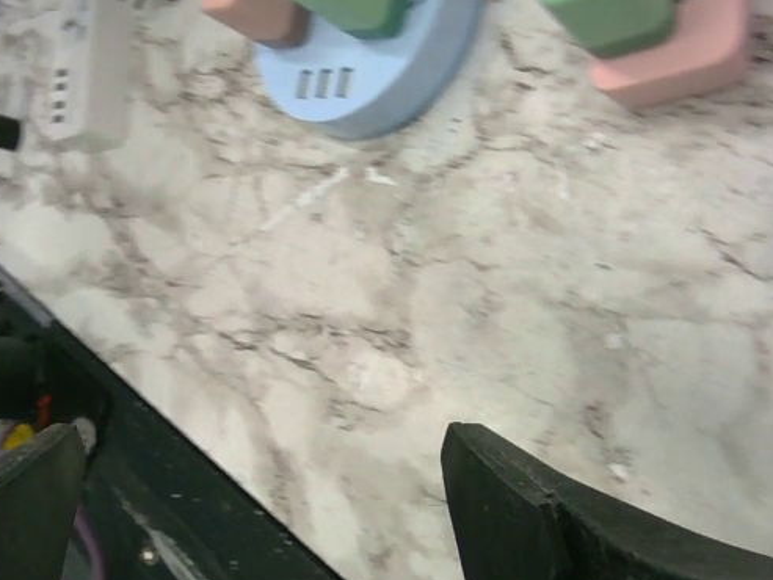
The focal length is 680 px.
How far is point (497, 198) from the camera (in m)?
0.273
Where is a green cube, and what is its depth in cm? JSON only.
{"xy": [615, 8], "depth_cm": 18.7}
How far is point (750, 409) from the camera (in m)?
0.212
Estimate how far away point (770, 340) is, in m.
0.209
